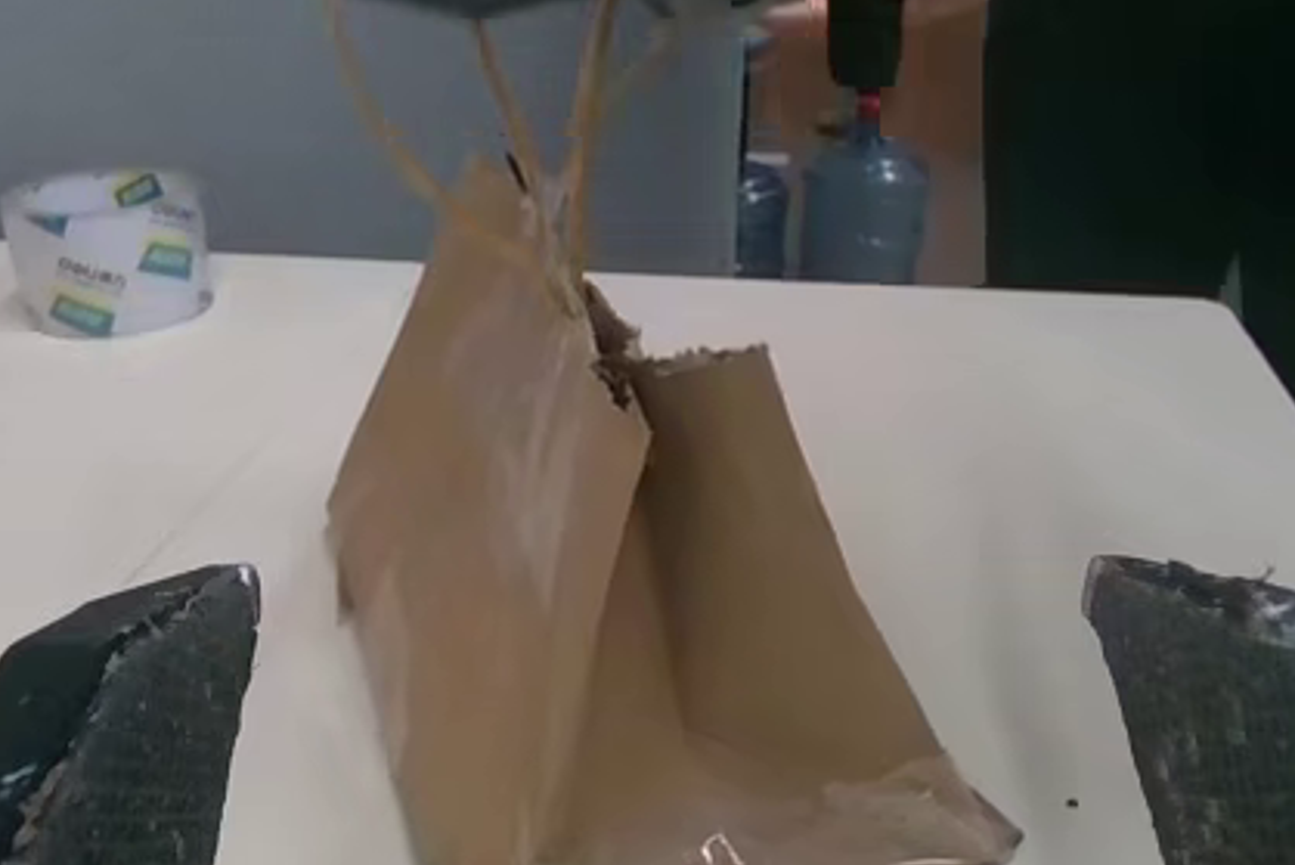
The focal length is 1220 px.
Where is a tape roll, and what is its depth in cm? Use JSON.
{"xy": [109, 258], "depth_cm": 54.6}
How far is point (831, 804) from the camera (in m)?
0.252
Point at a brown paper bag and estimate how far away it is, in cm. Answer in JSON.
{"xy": [667, 761], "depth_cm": 25.6}
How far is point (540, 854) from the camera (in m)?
0.226
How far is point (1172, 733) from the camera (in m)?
0.089
